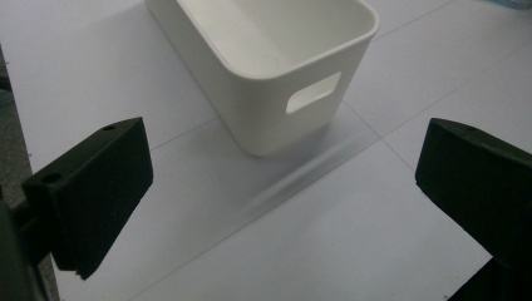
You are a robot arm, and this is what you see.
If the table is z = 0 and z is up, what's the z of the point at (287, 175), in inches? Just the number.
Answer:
0.0
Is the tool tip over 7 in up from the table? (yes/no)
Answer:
no
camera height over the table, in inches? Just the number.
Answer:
7.5
